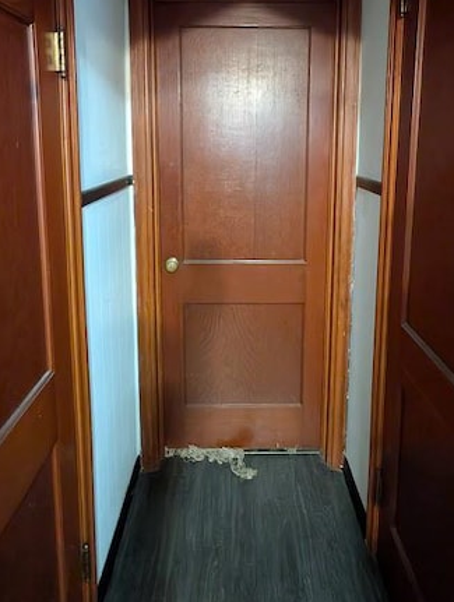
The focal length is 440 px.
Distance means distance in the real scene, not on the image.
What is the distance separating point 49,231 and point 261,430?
4.85ft

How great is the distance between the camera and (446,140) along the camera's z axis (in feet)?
3.13

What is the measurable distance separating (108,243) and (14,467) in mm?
757

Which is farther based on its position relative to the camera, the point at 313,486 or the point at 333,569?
the point at 313,486

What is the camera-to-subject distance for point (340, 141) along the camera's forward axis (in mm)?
1643

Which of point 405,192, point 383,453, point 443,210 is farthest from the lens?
point 383,453

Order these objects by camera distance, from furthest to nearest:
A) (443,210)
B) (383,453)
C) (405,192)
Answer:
(383,453)
(405,192)
(443,210)

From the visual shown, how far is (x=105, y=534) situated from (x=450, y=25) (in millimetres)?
1829

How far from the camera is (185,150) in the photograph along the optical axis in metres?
1.72

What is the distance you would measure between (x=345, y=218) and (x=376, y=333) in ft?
1.63

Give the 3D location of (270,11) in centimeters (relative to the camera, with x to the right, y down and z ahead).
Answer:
(17, -114, 151)

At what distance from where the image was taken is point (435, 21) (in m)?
0.94

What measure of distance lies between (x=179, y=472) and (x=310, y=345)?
78cm

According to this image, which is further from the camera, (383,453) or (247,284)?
(247,284)

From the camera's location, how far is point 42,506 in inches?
45.6

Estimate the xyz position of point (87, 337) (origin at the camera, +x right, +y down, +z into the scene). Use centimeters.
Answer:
(-39, 8, 133)

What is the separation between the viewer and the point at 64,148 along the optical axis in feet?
3.52

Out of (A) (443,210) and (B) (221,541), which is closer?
(A) (443,210)

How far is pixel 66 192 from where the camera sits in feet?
3.62

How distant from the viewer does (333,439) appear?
2.10m

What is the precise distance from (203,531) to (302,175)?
140 centimetres

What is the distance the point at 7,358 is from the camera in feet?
3.01

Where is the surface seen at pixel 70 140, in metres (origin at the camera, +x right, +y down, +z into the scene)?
(-0.40, -0.42, 1.08)
